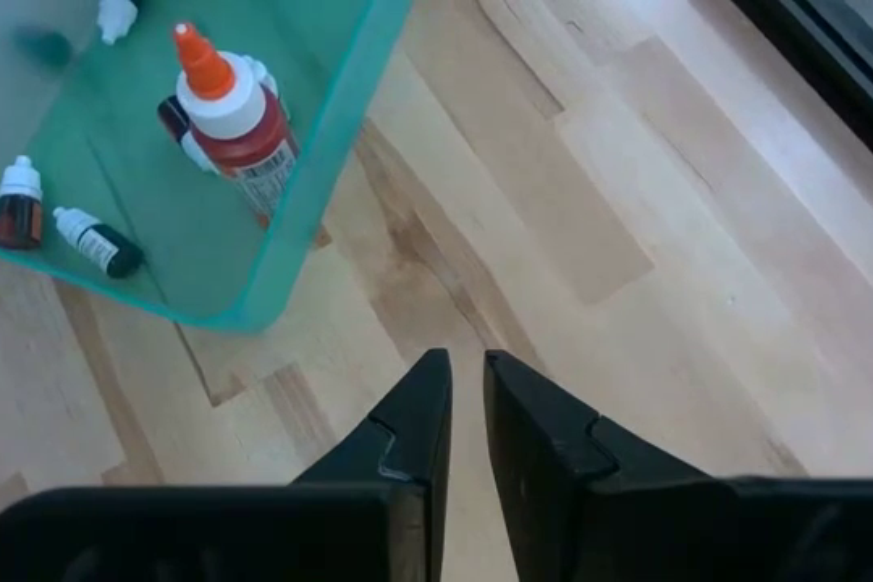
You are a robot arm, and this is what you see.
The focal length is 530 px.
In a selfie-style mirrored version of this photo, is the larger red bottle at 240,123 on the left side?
No.
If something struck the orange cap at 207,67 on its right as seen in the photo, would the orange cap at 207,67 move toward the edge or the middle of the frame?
The edge.
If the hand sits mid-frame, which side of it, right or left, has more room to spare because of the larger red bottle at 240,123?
Right.
